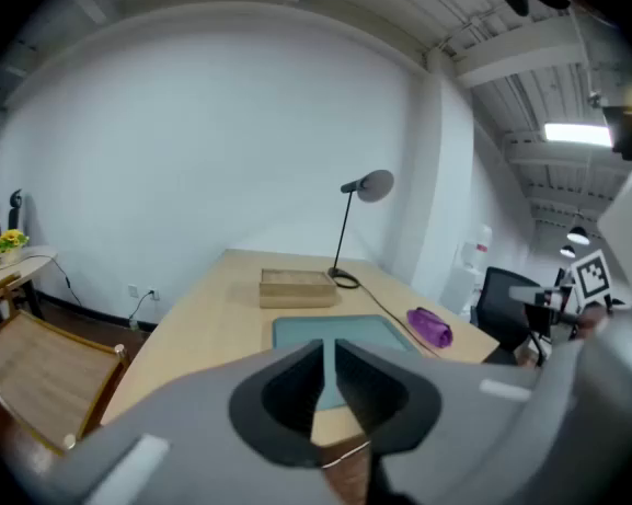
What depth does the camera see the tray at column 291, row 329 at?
about 35.7 cm

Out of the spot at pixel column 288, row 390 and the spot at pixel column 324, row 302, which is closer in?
the spot at pixel column 288, row 390

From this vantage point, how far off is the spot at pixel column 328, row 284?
about 47.2 cm

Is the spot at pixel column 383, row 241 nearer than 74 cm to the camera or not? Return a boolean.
false

